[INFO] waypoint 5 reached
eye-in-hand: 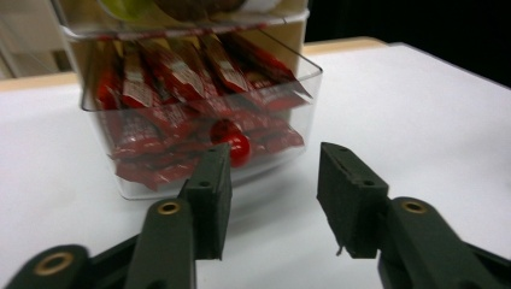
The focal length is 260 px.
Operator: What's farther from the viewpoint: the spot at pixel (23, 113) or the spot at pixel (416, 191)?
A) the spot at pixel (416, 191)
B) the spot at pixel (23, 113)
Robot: B
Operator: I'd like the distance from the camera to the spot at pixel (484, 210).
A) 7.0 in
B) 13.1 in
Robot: A
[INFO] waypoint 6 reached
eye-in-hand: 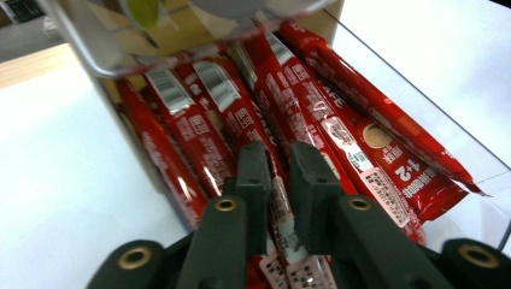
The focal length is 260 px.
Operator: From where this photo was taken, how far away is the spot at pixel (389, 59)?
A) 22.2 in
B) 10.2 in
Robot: B
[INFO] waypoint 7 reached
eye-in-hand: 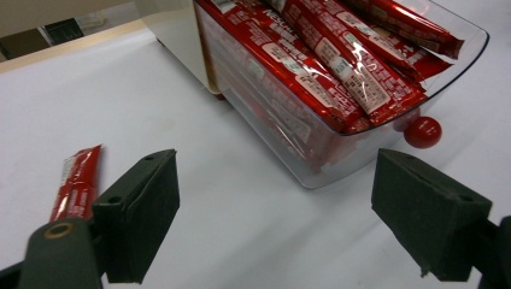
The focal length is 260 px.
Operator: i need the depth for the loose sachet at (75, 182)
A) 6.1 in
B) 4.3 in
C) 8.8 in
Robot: A
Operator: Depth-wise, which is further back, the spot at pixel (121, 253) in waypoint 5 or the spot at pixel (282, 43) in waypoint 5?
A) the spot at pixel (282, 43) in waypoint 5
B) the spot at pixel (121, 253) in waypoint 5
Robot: A
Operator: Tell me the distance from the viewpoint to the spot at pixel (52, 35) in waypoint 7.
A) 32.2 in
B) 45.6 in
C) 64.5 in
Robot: C
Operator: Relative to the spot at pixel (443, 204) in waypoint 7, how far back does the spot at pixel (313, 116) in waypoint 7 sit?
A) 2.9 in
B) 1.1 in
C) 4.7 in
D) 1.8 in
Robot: D
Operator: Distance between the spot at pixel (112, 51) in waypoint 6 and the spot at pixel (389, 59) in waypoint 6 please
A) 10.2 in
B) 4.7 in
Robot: A
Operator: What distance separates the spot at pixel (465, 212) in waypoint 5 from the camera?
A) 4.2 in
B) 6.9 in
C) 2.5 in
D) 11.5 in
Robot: B
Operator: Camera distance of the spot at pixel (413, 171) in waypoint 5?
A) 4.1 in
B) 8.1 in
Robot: B
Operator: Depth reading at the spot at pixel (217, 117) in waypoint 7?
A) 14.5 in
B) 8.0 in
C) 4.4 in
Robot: B
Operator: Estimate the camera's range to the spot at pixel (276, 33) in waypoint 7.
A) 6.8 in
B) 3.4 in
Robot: A
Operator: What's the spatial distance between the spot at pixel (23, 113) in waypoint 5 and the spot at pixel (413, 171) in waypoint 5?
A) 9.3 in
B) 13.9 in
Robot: B
